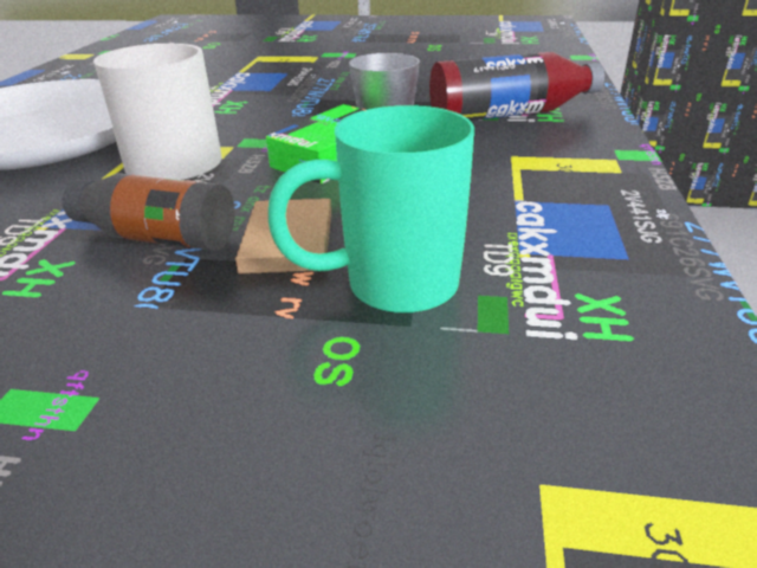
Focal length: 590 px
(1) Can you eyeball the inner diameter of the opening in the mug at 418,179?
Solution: ~7.1 centimetres
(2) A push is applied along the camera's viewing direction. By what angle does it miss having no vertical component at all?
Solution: ~34°
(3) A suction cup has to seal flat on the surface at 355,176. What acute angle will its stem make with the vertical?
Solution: ~89°
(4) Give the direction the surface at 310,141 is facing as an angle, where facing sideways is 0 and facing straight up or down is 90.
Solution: ~89°
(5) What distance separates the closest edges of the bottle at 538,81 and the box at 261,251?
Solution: ~19.8 centimetres
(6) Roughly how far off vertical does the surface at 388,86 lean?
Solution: ~7°
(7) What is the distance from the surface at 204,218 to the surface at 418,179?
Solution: ~15.8 centimetres
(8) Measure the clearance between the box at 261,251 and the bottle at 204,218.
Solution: ~1.1 centimetres
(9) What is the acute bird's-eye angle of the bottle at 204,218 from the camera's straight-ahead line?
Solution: ~73°
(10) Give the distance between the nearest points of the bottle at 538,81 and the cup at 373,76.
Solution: ~1.9 centimetres
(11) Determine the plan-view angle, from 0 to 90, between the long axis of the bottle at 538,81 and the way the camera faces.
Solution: ~78°
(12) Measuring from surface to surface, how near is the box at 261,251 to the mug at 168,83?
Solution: ~10.1 centimetres
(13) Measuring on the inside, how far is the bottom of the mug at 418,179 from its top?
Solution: ~9.2 centimetres
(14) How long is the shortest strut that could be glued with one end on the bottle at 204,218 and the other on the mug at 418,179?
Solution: ~7.2 centimetres
